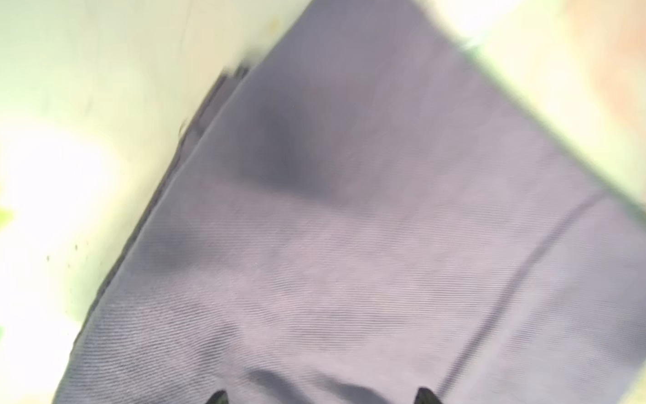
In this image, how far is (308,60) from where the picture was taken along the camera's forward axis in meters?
0.167

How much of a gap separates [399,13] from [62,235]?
8.28 inches

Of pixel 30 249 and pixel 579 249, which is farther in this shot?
pixel 579 249

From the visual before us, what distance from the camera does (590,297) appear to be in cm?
21.0

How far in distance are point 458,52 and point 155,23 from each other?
0.545 feet

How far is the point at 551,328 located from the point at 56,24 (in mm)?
320

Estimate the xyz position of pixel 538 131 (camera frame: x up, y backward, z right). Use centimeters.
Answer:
(4.2, -20.3, 14.0)

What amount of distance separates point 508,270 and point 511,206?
0.124ft

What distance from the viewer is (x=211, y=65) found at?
0.162 meters

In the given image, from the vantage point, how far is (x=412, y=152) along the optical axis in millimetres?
171

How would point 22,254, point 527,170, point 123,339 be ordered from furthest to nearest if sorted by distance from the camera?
point 527,170 > point 22,254 > point 123,339

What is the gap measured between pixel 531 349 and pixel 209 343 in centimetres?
19.7

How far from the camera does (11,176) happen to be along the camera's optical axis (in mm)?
148

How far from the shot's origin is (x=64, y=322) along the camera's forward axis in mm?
158

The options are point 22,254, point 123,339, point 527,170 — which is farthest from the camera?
point 527,170

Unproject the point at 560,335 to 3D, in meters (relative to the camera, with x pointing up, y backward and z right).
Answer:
(-0.083, -0.201, 0.158)

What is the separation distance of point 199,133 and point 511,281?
0.655 feet

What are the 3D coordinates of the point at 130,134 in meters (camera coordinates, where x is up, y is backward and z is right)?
(0.032, -0.157, -0.098)

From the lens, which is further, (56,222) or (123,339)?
(56,222)

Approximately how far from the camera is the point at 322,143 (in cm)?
16.1

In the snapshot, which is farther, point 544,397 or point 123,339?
point 544,397

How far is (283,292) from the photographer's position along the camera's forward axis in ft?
0.488

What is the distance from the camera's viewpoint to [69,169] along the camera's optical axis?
153mm
